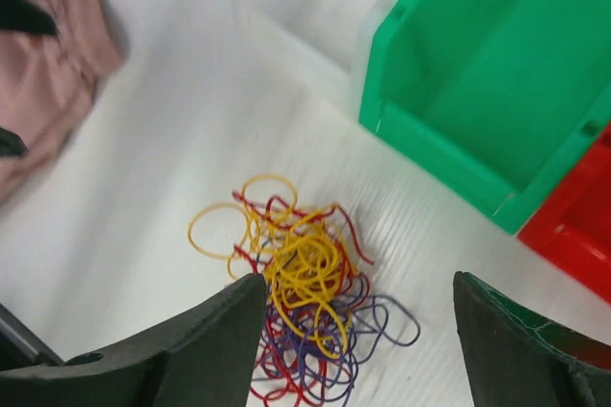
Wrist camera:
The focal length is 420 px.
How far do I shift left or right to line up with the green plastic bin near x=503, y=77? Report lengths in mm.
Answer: Right: 95 mm
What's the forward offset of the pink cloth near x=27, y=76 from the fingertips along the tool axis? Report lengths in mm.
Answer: 245 mm
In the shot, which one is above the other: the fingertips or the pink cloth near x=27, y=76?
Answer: The pink cloth near x=27, y=76
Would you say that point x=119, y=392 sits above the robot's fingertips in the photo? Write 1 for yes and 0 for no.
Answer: 0
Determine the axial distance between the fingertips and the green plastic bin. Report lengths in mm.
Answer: 169 mm
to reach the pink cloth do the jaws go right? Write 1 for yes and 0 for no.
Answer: 0
